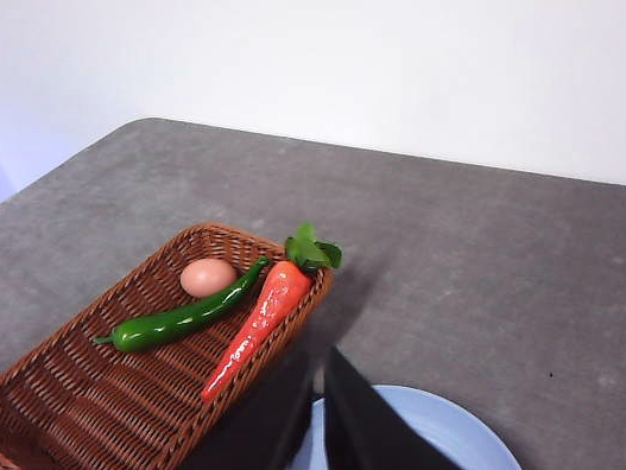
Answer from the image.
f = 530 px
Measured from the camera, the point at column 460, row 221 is 619 mm away.
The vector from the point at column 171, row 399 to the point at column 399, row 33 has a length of 488 mm.
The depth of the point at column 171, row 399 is 466 mm.
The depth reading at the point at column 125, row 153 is 910 mm.
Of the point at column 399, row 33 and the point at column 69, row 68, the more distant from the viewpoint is the point at column 69, row 68.
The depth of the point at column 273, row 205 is 709 mm.
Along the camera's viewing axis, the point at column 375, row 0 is 643 mm out.
